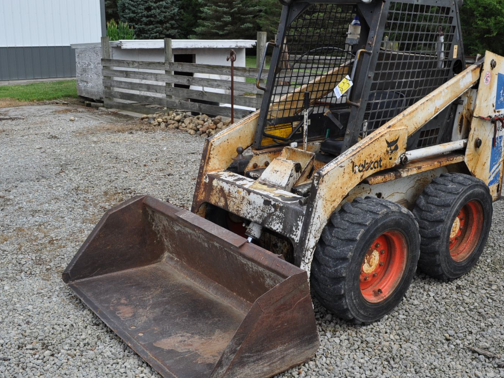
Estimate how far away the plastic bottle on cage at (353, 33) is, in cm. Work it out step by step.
Endpoints: (356, 15), (350, 51)
Real size ≈ 28.1 cm
Apparent size = sqrt((356 - 350)^2 + (51 - 15)^2) = 36 px
Focal length ≈ 580 px
Depth = focal length * real size / apparent size = 580 * 28.1 / 36 = 452.7 cm
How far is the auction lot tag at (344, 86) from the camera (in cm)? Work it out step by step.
Endpoints: (350, 79), (334, 95)
Real size ≈ 15.9 cm
Apparent size = sqrt((350 - 334)^2 + (95 - 79)^2) = 23 px
Depth = focal length * real size / apparent size = 580 * 15.9 / 23 = 401.0 cm
